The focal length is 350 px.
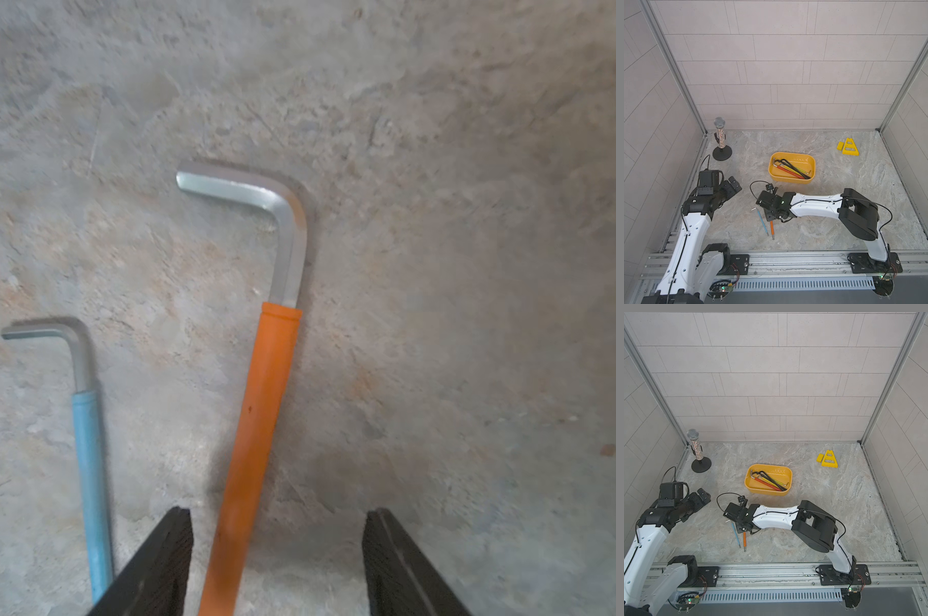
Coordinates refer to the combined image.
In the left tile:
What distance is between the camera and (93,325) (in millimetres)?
109

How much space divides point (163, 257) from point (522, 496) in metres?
0.13

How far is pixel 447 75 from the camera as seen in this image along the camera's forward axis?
0.10 m

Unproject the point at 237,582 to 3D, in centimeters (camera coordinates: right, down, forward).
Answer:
(-2.1, 7.7, 10.0)

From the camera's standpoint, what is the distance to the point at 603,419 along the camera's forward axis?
103 mm

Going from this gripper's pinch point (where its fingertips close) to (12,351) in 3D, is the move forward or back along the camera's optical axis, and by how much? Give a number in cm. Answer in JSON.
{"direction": "forward", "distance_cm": 1.8}

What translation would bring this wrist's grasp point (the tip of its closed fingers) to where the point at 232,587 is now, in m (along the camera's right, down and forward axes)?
(-0.015, 0.023, 0.006)

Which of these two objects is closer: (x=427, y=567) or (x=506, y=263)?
(x=427, y=567)

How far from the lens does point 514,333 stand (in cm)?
10.3

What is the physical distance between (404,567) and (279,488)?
0.05m

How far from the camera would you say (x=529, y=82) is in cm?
10.2

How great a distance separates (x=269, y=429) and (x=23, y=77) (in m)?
0.13

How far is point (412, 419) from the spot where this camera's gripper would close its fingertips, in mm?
46

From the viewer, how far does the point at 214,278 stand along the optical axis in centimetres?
10.6

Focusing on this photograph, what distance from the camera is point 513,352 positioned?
10.3cm

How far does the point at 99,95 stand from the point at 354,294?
0.327 ft

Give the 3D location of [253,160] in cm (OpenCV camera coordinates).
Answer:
(-1.7, -4.1, 10.5)

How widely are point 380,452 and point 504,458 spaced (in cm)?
3.5

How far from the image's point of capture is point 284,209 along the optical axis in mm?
105

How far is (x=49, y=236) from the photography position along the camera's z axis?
10.9 centimetres

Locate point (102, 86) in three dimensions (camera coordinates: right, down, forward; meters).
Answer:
(-0.066, -0.066, 0.107)

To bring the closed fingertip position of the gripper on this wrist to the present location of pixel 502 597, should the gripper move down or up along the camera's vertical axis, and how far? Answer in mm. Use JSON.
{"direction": "down", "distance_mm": 26}

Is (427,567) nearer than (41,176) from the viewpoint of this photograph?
Yes

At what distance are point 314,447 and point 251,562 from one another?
0.137 feet
